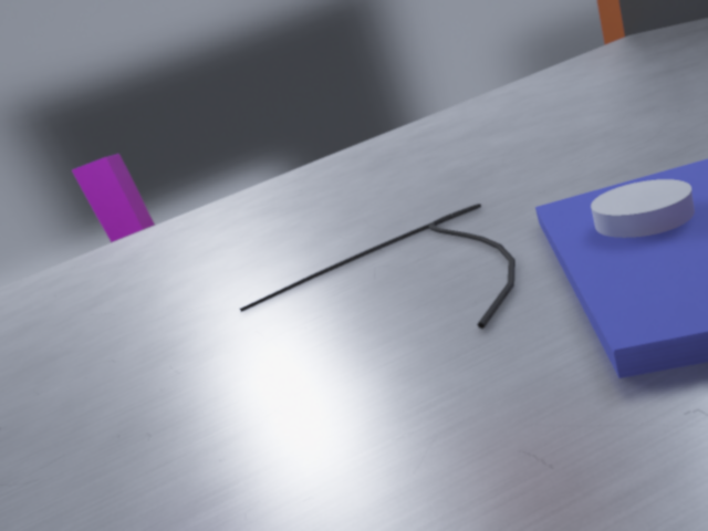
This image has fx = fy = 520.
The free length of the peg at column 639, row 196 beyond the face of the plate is 1 centimetre.
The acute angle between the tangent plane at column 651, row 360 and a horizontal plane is 90 deg.
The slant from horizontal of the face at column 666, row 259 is 0 deg.
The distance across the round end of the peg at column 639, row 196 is 4 centimetres.
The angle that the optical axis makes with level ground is 19 deg.
